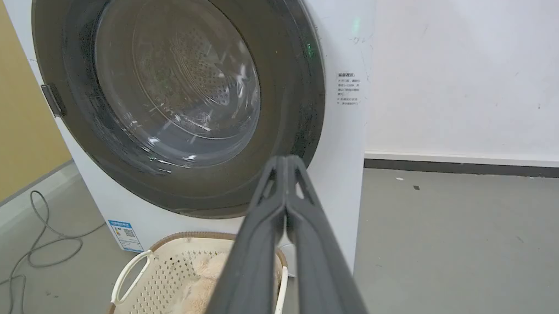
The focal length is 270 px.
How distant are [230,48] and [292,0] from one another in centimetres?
14.4

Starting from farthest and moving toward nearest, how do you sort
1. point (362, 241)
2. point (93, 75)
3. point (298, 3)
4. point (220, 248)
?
point (362, 241), point (220, 248), point (93, 75), point (298, 3)

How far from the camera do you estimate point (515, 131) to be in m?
0.831

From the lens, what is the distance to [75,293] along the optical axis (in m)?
0.672

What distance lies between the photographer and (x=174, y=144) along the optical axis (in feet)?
1.792

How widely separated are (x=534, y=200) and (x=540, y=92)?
32.9 centimetres

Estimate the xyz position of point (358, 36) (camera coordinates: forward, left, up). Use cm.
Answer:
(33.8, -10.0, 15.4)

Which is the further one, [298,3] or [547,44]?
[547,44]

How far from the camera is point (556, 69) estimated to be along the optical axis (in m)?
0.717

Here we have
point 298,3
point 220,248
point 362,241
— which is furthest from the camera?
point 362,241

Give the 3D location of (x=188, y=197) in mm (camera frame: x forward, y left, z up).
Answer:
(516, 174, -78)

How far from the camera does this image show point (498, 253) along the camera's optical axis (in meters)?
0.667

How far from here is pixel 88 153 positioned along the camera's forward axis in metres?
0.523

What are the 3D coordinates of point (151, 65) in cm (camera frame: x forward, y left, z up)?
(47.7, 23.1, 16.5)

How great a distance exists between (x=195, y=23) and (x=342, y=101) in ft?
0.831

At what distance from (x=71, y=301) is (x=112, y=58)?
60.7 centimetres

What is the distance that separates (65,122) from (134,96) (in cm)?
13.4

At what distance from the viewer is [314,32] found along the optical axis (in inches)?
12.61

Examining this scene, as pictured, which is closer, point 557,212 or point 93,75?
point 93,75

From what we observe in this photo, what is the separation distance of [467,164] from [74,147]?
1141 mm

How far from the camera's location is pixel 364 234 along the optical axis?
2.502ft

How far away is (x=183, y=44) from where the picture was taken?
440 millimetres
